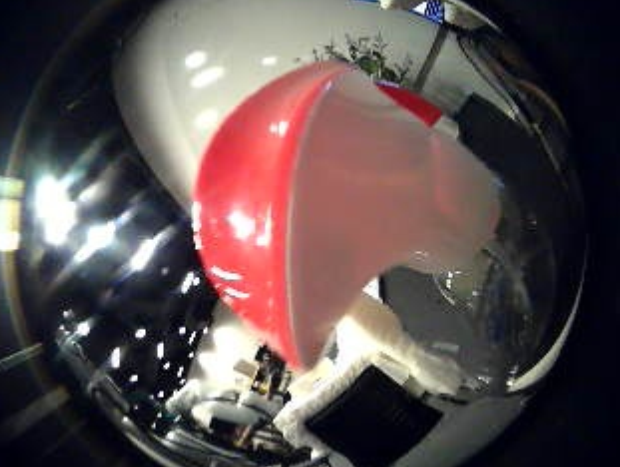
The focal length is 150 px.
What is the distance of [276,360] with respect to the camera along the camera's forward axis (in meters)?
4.288

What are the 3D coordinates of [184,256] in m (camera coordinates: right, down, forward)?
(-3.529, 0.654, 3.450)

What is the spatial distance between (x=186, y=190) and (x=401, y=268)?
2651 millimetres

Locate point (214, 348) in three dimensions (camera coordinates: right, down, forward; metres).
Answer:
(-3.883, 4.657, 4.484)

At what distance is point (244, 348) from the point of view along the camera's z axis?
4.760 metres

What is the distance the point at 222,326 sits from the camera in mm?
5141

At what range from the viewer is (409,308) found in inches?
10.50

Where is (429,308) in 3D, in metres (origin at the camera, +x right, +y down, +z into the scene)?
(0.222, 0.140, 0.214)

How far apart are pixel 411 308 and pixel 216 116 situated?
4.093ft

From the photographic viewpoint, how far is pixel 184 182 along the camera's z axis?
1622 millimetres

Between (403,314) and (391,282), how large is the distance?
0.114 meters

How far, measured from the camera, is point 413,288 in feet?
0.932

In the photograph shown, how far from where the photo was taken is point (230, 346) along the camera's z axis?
4.687 metres

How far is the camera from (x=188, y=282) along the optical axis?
3.438 metres

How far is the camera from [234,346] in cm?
472.7
